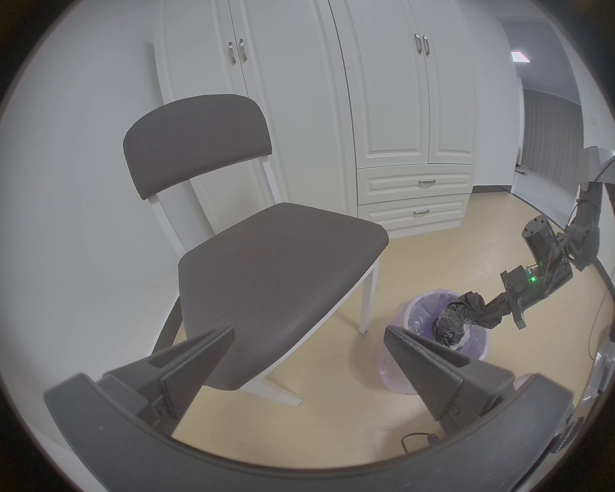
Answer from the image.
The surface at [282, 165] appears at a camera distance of 69 cm.
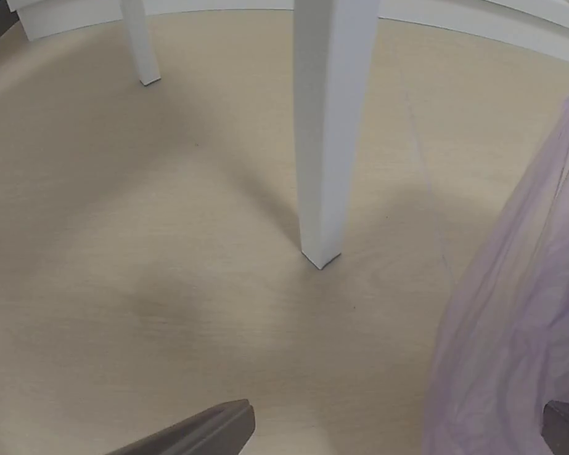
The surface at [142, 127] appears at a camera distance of 39 cm.
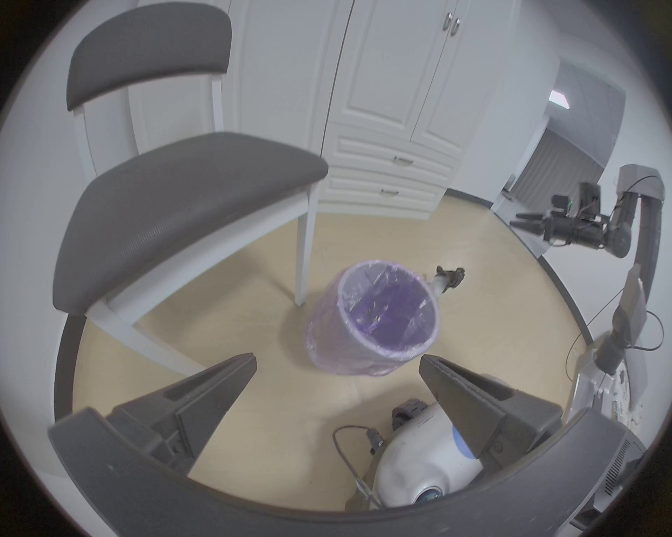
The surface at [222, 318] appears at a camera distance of 49 cm.
